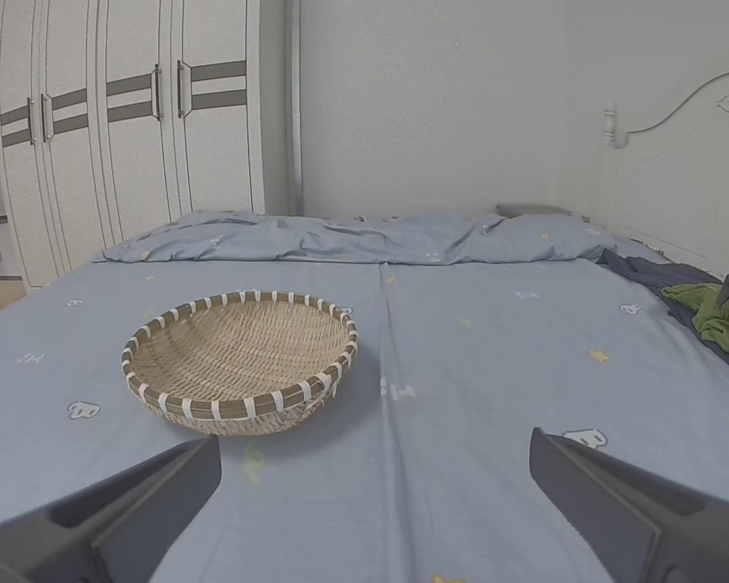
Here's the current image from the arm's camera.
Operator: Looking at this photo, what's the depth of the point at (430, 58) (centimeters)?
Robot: About 159.6 cm.
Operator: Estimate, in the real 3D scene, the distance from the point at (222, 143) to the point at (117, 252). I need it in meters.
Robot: Looks like 0.622 m.
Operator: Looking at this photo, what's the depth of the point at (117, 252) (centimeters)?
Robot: It's about 94.5 cm away.
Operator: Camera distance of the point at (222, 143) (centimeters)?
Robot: 127.5 cm, roughly.
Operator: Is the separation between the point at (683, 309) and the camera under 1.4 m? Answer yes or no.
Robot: yes
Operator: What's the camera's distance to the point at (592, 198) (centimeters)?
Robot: Depth: 147.5 cm.
